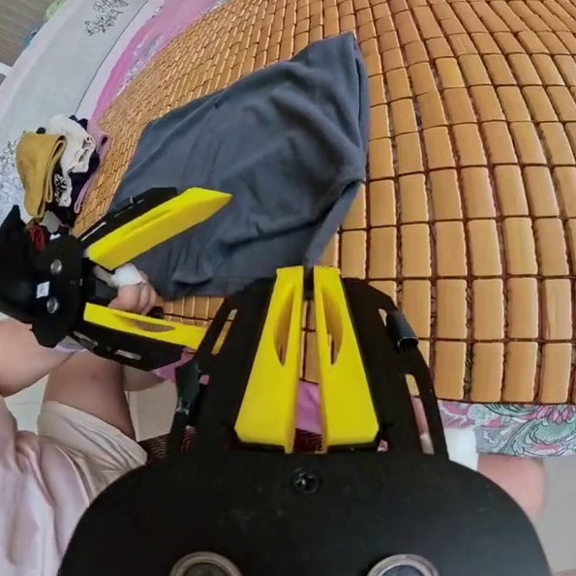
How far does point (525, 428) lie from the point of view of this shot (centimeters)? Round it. Approximately 11 centimeters.
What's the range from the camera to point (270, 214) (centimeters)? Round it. Estimated at 21 centimeters.
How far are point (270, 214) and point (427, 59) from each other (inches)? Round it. ~7 inches
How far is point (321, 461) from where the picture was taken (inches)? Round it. 2 inches, roughly.
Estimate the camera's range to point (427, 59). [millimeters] It's 151 millimeters away.
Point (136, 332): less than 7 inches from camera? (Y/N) Y.
